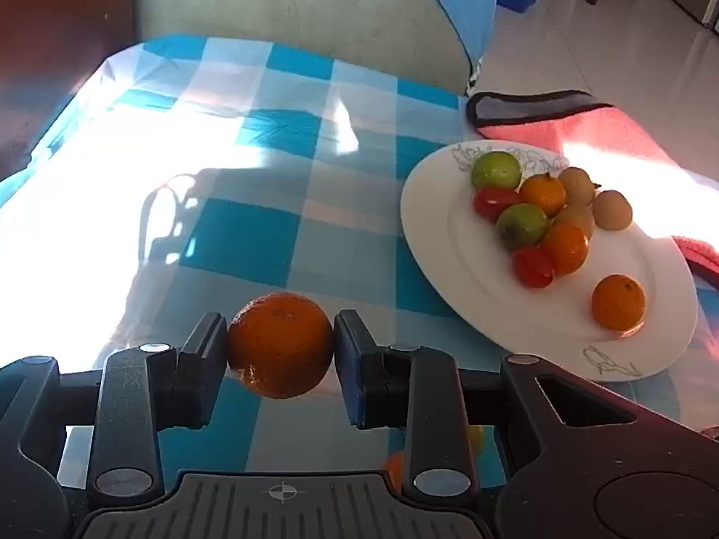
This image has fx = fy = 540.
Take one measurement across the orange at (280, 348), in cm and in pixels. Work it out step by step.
Real size ≈ 2.9 cm
Opposite edges: (280, 292), (280, 399)
Size in pixels = 399 − 292 = 107 px
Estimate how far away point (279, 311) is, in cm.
14.0
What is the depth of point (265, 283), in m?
0.27
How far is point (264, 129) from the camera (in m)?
0.38
